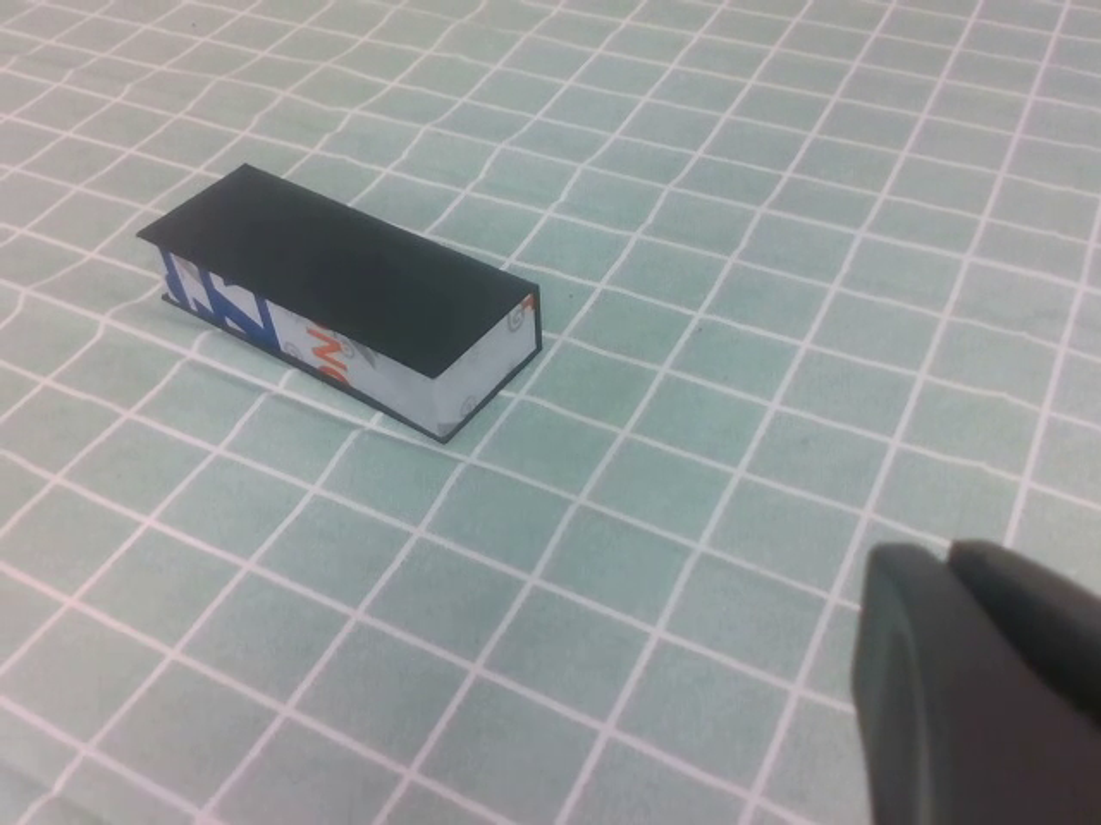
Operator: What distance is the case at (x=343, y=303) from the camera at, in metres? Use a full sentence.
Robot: Looking through the camera, the case at (x=343, y=303) is about 0.420 m away.
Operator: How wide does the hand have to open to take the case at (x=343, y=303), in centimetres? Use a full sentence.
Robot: From the image, the width of the case at (x=343, y=303) is estimated at 7.5 cm.
